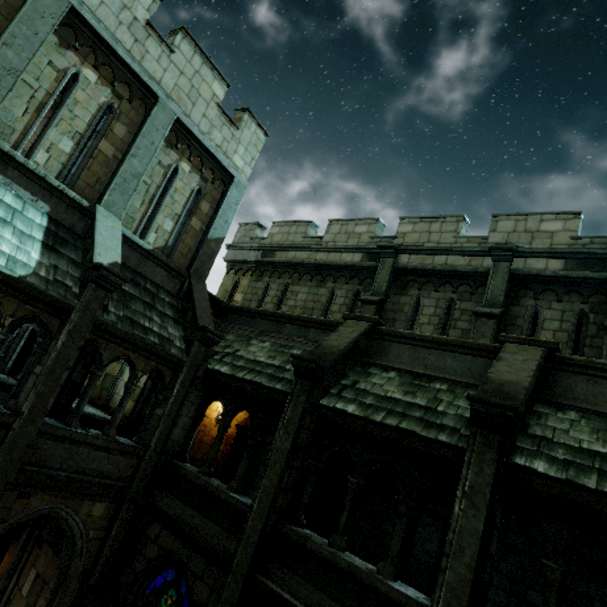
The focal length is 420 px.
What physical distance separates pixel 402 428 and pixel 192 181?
8.63 metres

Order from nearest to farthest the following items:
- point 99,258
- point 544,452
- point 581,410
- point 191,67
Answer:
point 544,452
point 581,410
point 99,258
point 191,67

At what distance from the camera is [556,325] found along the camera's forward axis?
11682mm

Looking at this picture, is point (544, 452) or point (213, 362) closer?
point (544, 452)

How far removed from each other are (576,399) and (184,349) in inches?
327

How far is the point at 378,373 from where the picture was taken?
9594 millimetres

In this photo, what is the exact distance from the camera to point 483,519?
639cm

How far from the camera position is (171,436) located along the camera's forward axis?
10.1 metres

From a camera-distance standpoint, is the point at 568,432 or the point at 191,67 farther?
the point at 191,67

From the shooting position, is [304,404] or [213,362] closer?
[304,404]

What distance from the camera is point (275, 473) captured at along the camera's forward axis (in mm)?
8280

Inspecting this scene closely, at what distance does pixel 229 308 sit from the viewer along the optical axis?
43.5 ft

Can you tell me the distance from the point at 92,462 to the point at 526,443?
844cm

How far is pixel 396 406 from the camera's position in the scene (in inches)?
333

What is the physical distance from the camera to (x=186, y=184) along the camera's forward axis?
11.7 m

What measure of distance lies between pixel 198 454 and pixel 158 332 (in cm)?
698

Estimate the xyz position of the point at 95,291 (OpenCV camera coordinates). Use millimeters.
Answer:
(-4311, -245, 8285)

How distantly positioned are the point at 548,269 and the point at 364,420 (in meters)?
7.42

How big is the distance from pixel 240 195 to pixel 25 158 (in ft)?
20.4

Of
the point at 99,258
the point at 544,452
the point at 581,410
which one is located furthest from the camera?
the point at 99,258

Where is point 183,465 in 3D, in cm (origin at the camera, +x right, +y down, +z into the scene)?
(-292, 390, 994)

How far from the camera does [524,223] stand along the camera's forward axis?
43.0 ft

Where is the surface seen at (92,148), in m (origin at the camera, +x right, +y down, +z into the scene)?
(-4.98, -3.66, 9.41)
